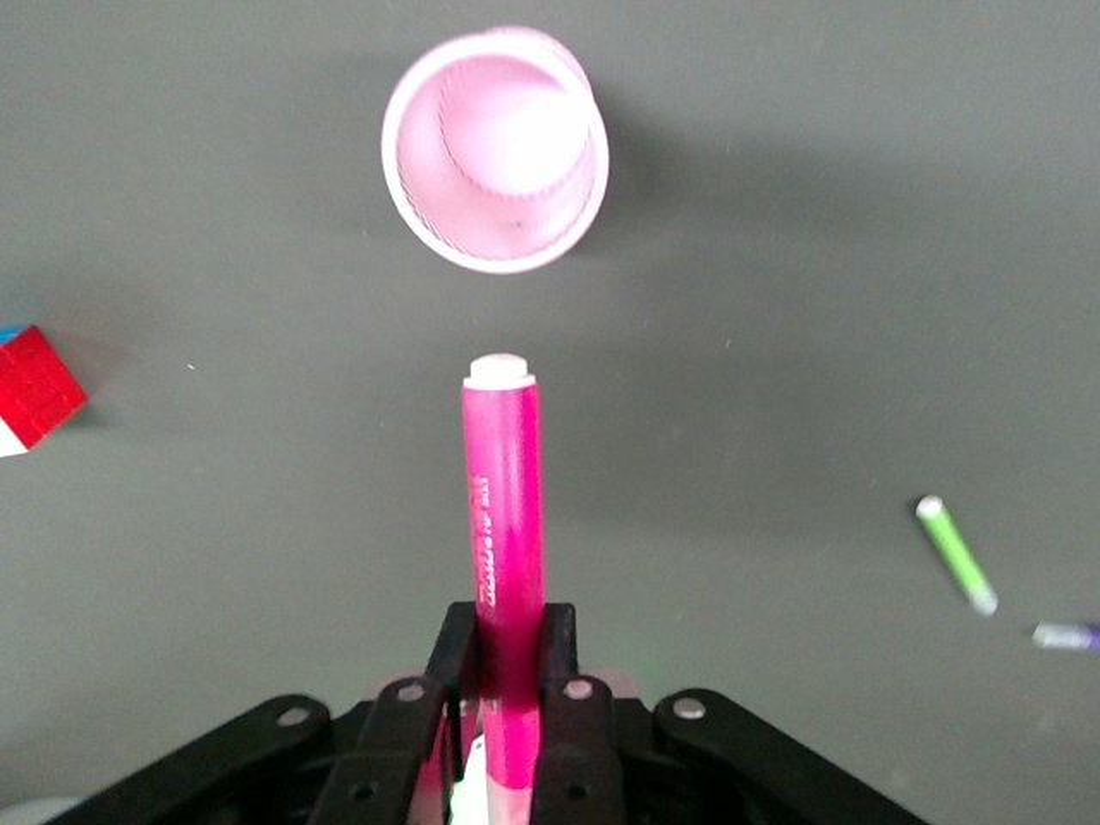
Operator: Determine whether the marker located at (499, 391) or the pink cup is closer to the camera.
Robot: the marker
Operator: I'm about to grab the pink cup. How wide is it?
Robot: 89 mm
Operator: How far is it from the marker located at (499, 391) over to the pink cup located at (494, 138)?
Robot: 257 mm
